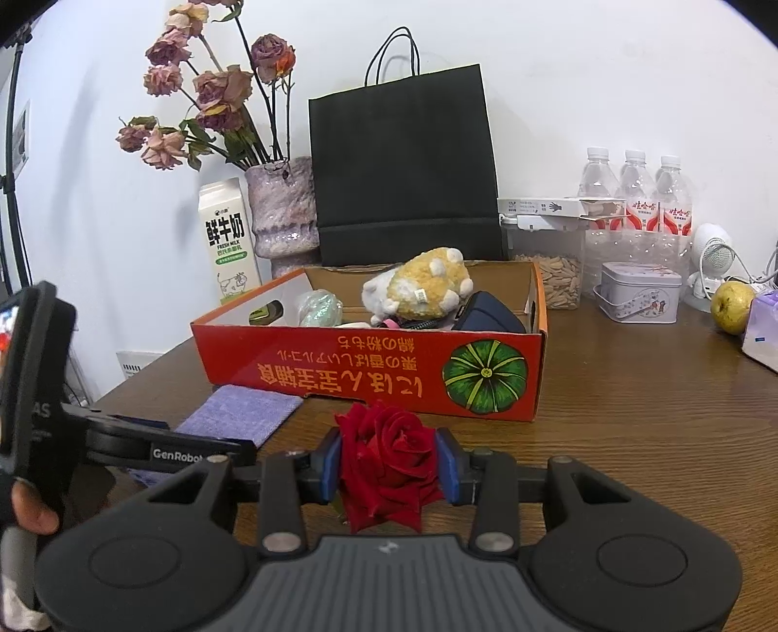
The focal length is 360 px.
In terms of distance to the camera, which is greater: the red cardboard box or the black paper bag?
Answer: black paper bag
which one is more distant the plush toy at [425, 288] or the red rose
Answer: plush toy
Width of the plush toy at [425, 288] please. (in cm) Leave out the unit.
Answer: 5.1
